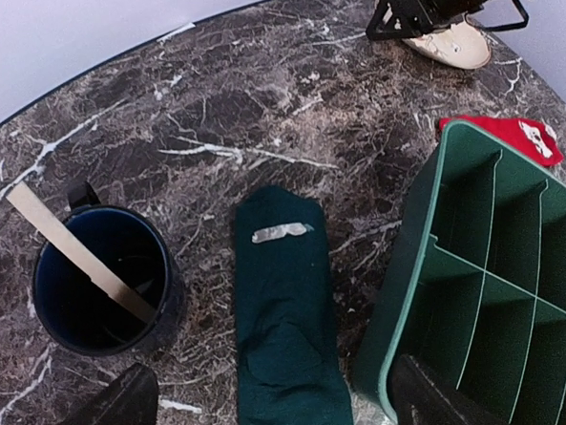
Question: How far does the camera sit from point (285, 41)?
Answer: 38.2 cm.

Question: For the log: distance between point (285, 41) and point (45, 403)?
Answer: 46.8 cm.

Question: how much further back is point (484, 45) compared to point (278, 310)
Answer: 18.7 cm.

